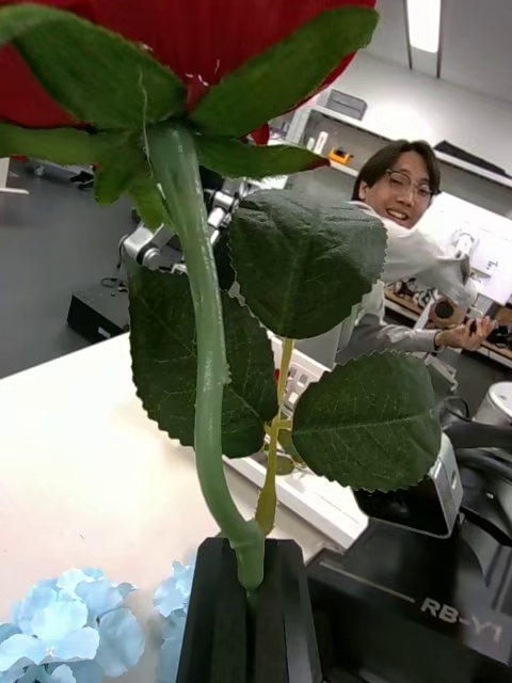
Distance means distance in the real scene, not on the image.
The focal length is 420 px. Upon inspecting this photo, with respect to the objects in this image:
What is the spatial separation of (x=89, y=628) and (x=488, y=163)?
566.8 centimetres

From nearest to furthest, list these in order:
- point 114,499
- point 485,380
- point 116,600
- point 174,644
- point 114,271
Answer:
point 116,600, point 174,644, point 114,499, point 114,271, point 485,380

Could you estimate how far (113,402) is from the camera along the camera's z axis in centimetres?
63.8

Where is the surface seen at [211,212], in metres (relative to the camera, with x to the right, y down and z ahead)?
(-0.204, -0.630, 2.039)

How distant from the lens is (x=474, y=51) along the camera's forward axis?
166.36 inches

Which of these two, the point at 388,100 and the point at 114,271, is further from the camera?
the point at 388,100

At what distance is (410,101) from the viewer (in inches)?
191.02

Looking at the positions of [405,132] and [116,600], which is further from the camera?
[405,132]

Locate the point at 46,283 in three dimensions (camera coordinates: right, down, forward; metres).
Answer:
(-1.311, -0.371, 2.635)

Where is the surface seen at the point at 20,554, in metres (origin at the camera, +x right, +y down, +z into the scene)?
(-0.220, 0.201, 0.390)

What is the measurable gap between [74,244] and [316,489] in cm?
334.0

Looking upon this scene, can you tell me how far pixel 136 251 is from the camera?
1.951m

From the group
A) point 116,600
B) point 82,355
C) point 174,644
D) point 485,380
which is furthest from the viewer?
point 485,380

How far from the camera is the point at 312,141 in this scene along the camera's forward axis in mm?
5246

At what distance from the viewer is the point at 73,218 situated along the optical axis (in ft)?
13.064

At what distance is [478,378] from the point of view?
4.518 metres

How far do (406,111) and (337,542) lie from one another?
18.138 ft

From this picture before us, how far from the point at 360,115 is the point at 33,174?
393.5 cm

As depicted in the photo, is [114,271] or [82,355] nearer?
[82,355]

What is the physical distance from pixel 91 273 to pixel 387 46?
425.6 centimetres

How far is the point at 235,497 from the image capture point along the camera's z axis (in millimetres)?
560

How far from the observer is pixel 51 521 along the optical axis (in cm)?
43.2

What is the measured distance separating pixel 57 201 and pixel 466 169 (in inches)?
177.13
